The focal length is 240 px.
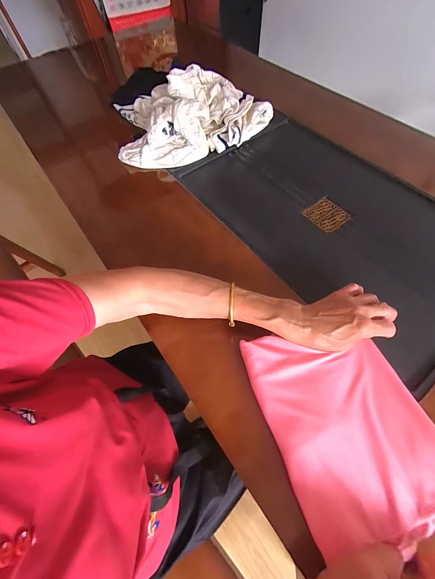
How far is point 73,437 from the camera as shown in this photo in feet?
0.798

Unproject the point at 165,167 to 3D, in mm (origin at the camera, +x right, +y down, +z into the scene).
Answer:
(-123, -288, 568)

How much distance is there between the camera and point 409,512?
0.238 meters

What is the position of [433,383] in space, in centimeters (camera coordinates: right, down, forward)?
(29.1, 12.7, 32.6)

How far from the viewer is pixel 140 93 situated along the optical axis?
2.262 ft

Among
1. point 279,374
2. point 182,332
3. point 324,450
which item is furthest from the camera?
point 182,332

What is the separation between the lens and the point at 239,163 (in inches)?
23.47

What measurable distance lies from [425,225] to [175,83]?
63.1 cm

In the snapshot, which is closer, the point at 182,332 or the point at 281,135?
the point at 182,332

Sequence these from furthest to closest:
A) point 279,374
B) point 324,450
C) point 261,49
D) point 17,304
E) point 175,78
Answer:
point 261,49 > point 175,78 > point 279,374 > point 324,450 > point 17,304

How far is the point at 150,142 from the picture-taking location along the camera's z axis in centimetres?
53.9

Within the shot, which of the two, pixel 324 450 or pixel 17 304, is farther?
pixel 324 450

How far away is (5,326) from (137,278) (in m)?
0.128

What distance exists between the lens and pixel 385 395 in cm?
29.6

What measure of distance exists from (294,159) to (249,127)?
13.5cm

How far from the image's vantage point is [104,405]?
318mm

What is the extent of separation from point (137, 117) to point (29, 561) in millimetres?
821

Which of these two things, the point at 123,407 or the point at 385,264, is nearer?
the point at 123,407

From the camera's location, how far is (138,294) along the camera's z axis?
0.290 metres

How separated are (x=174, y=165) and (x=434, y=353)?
0.604 m

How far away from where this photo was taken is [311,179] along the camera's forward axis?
52.7 centimetres

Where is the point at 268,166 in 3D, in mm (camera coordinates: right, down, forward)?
(122, -294, 580)

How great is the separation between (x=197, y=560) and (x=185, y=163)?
0.813 metres
